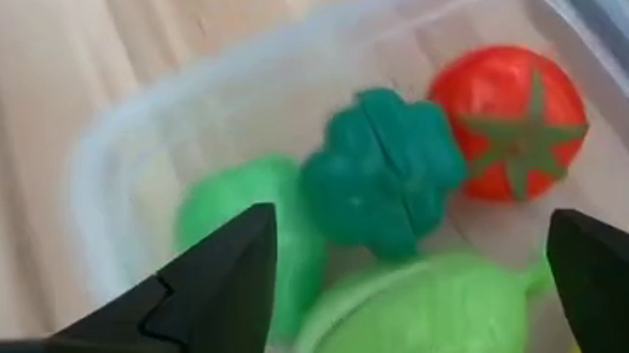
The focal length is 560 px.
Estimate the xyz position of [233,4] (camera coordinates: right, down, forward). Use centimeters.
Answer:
(-3.7, -7.8, 25.3)

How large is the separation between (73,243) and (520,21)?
206 millimetres

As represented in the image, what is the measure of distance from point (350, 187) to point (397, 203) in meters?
0.01

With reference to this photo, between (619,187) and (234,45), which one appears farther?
(234,45)

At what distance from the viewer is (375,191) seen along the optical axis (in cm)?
15.7

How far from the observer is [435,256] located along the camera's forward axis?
0.547ft

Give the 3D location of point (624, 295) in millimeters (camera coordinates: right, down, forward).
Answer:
(47, 18, 82)

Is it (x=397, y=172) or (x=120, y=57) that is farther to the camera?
(x=120, y=57)

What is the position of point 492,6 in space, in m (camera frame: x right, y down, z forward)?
(0.080, -0.077, 0.243)

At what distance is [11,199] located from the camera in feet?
0.76

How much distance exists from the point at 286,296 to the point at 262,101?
94 mm

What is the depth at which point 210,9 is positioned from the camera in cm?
25.4

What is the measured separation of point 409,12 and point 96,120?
141 millimetres

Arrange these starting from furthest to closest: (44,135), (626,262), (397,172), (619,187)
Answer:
(44,135)
(619,187)
(397,172)
(626,262)

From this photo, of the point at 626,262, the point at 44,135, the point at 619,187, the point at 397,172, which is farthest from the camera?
the point at 44,135

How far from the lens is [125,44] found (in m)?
0.25

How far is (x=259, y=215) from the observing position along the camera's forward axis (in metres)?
0.10

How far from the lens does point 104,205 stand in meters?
0.15

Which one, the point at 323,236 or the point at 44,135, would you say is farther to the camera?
the point at 44,135

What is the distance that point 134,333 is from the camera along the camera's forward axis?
0.207 feet

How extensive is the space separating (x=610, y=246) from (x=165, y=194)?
176mm

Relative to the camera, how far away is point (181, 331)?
6.4cm

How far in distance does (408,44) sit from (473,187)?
0.09 meters
